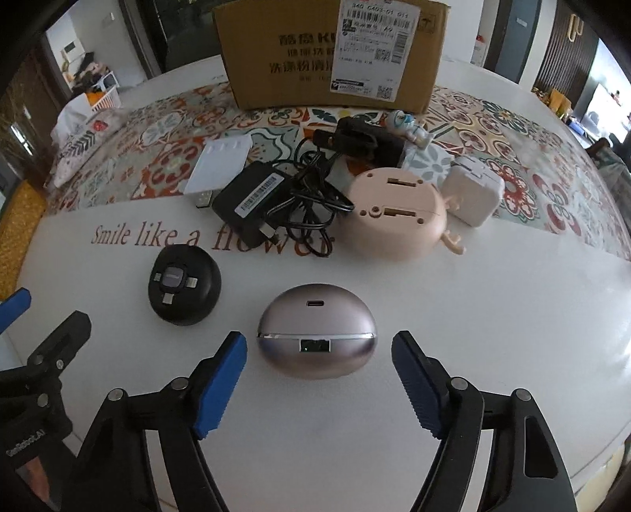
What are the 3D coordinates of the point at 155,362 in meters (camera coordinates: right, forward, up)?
(-0.118, 0.138, -0.067)

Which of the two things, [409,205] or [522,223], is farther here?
[522,223]

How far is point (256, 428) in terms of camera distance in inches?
4.77

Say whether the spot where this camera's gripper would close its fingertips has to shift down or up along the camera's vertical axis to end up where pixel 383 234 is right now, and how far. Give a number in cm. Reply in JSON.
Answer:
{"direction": "up", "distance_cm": 5.6}

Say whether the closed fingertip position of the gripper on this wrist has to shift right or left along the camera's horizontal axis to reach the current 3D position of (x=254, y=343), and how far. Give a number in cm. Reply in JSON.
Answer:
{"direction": "left", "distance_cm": 4.1}

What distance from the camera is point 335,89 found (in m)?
0.215

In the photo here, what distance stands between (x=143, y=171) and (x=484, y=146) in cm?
41.9

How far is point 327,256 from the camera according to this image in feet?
0.534

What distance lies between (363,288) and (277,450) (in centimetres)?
11.6

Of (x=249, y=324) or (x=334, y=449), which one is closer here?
(x=334, y=449)

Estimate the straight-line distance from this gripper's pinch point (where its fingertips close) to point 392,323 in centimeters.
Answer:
4.7

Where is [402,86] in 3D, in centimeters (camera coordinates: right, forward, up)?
(9.0, 19.4, 20.0)

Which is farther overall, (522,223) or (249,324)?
(522,223)

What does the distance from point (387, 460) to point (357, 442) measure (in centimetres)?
2.4

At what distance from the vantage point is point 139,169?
0.229 meters

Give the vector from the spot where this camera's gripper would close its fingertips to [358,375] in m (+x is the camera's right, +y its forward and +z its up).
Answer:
(0.022, 0.003, -0.025)

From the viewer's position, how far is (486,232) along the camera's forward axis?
16.6 cm

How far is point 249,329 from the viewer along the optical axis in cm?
14.7

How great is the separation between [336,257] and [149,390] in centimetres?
16.9

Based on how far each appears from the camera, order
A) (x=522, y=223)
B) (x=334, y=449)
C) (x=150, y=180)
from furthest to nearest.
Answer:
(x=150, y=180), (x=522, y=223), (x=334, y=449)

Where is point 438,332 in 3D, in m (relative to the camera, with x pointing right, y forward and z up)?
(0.076, 0.139, -0.039)

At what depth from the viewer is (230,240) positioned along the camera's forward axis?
0.174 meters

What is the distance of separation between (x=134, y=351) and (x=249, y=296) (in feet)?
0.357

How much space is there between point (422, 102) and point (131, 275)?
0.347m

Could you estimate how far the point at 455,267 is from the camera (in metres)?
0.156

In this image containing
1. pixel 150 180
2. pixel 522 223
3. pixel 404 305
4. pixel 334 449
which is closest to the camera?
pixel 334 449

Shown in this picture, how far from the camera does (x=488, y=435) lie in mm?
106
